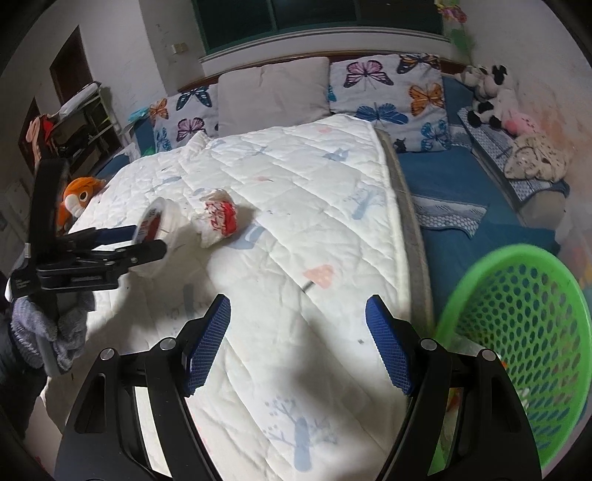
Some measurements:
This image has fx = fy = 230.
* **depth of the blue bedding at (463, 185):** 69 cm
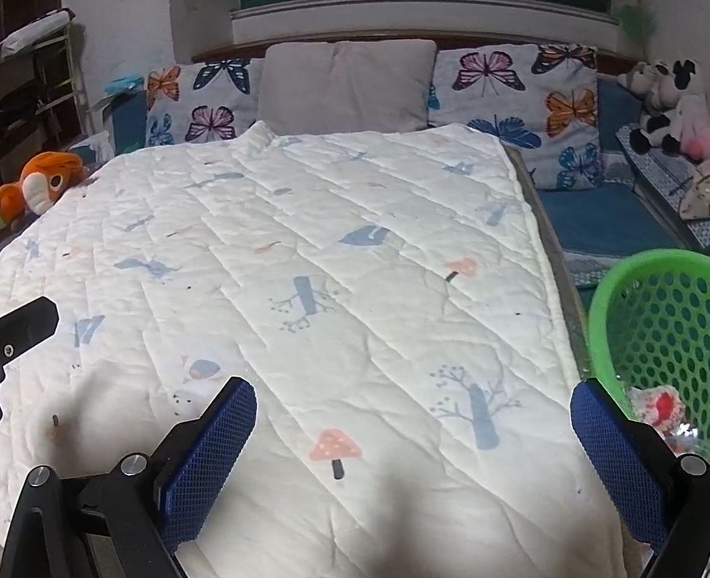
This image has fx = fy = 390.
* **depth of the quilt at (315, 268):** 34 cm
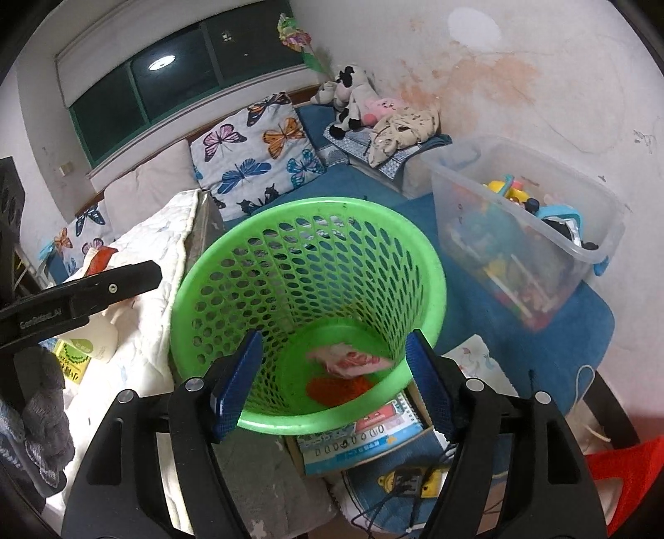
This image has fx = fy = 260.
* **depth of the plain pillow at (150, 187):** 96 cm
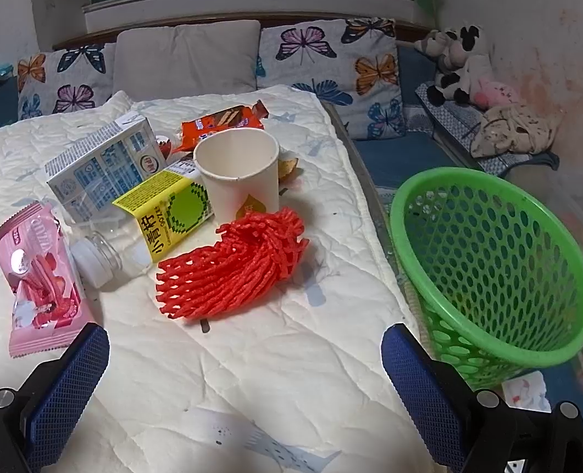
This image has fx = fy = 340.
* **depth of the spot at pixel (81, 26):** 152 cm
